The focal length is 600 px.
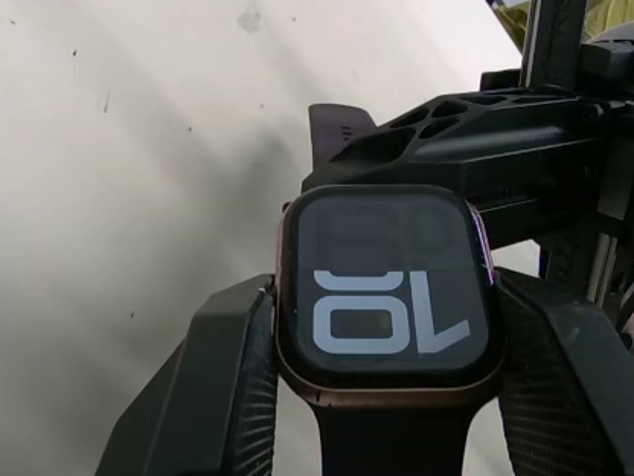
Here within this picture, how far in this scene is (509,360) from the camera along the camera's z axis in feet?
0.28

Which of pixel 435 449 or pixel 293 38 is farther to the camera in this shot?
pixel 293 38

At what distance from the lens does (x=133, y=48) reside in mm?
185

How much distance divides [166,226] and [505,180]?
9.0 cm

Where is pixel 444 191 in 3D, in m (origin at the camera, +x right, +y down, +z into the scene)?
(0.022, -0.008, 0.105)

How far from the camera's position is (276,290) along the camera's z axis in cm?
9.5

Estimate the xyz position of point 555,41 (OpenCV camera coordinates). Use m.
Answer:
(0.059, -0.049, 0.146)

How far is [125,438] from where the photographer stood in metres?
0.06

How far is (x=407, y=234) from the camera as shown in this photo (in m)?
0.10

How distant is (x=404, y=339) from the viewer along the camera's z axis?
0.282 ft

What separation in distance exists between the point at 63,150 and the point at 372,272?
0.10 m

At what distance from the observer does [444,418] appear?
0.285 ft

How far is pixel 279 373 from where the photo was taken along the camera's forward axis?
0.09m

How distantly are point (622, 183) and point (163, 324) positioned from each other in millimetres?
115

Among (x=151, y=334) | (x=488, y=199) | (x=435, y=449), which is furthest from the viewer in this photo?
(x=151, y=334)

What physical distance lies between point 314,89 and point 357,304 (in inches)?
7.10

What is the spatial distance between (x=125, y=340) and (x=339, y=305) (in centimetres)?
7.1

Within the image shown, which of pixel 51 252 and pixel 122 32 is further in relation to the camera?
pixel 122 32

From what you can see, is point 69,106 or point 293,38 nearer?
point 69,106

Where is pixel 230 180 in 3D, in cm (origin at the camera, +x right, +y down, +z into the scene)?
(-2.7, -1.8, 19.2)

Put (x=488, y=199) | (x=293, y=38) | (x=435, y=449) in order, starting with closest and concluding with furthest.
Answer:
(x=435, y=449) → (x=488, y=199) → (x=293, y=38)

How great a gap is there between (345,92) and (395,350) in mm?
206

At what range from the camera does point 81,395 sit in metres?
0.13
